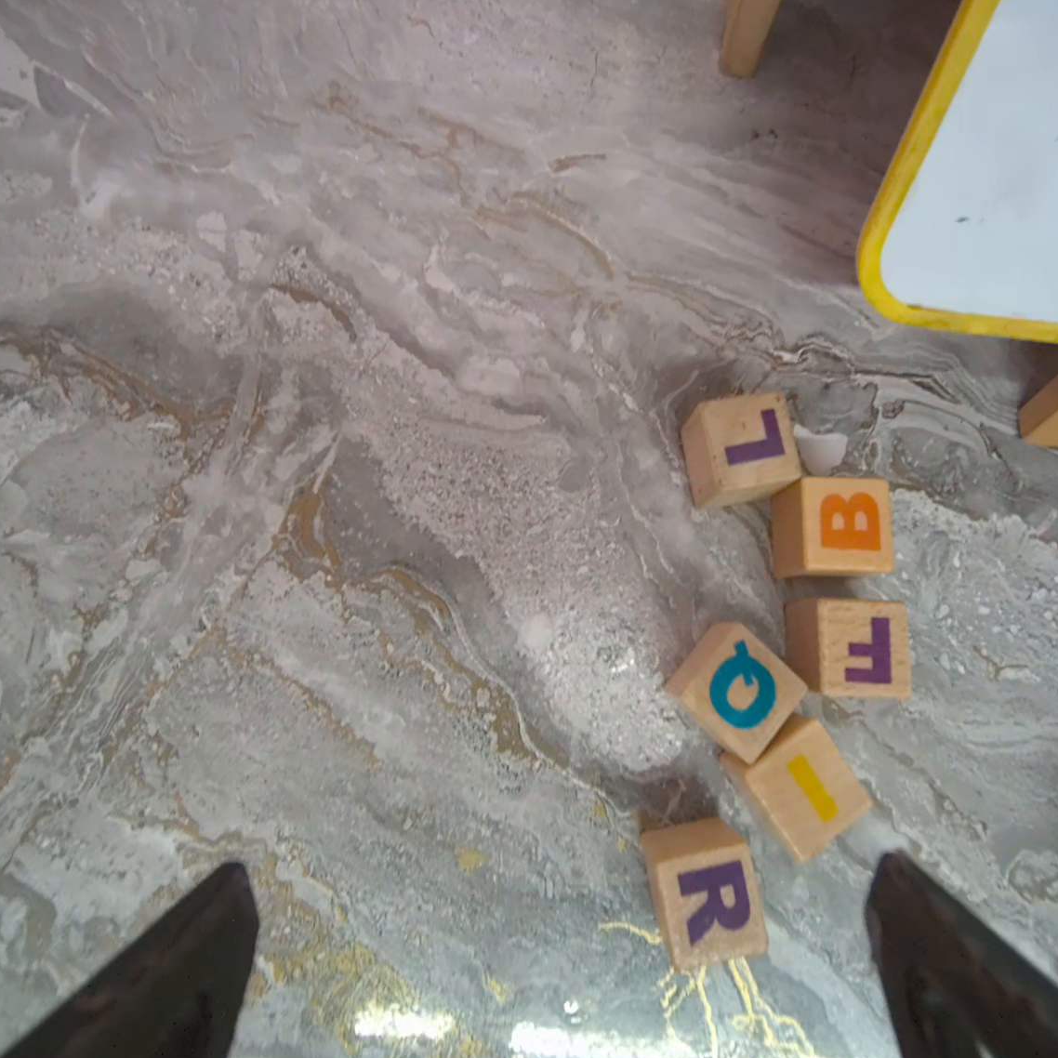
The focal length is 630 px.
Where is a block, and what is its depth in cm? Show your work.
Location: (697, 857)
Edge pixels: (654, 904), (756, 882)
Apparent span = sqrt((756 - 654)^2 + (904 - 882)^2) = 104 px
Actual span ≈ 3.2 cm
Depth = focal length * actual span / apparent span = 630 * 3.2 / 104 = 19.4 cm
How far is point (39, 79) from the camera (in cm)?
25.6
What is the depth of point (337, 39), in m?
0.263
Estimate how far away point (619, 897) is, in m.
0.214
